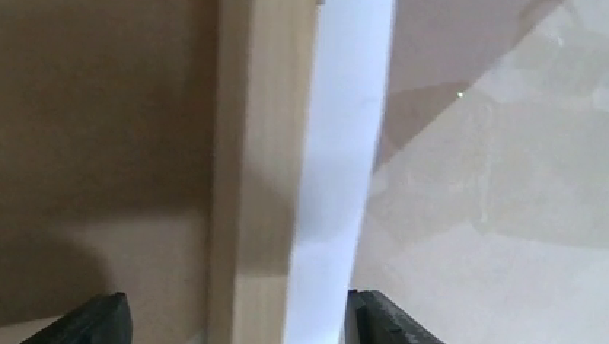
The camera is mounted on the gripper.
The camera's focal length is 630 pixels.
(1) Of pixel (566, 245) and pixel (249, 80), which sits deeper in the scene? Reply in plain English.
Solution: Pixel (566, 245), it's more distant.
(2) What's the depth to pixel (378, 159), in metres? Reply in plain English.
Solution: That's 0.18 metres.
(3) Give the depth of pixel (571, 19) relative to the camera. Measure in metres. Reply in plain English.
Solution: Estimated at 0.19 metres.
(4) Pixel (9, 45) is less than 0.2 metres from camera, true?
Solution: Yep.
